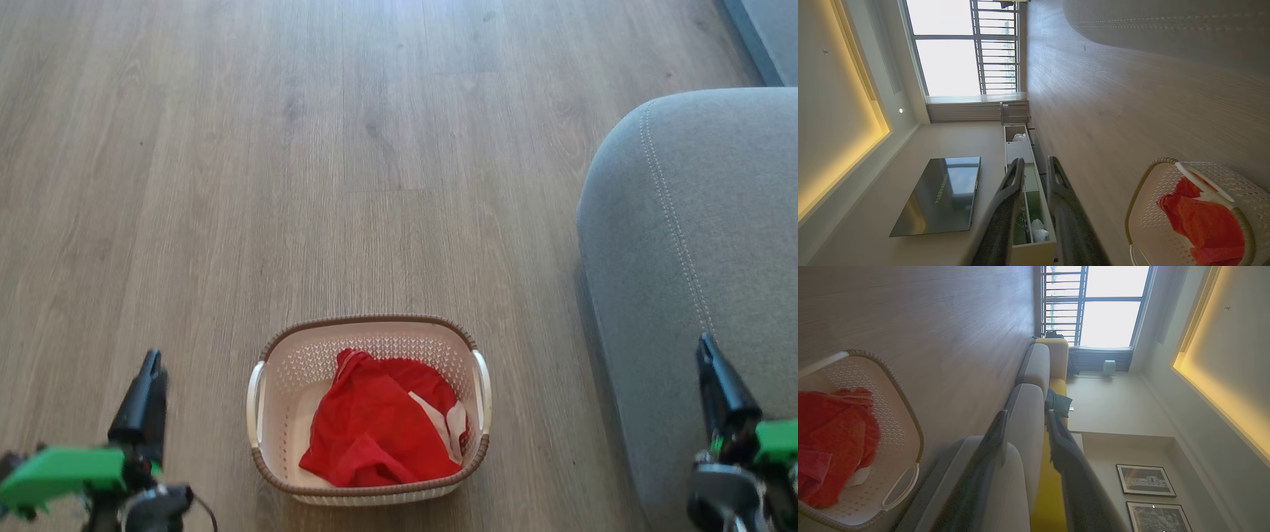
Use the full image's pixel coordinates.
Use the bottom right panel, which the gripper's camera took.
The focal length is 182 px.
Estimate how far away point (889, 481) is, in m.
0.396
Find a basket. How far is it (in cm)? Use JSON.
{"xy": [908, 413], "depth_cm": 41.5}
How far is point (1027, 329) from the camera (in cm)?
268.5
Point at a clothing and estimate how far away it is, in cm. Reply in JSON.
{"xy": [830, 432], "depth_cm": 31.6}
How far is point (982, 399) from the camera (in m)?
1.219
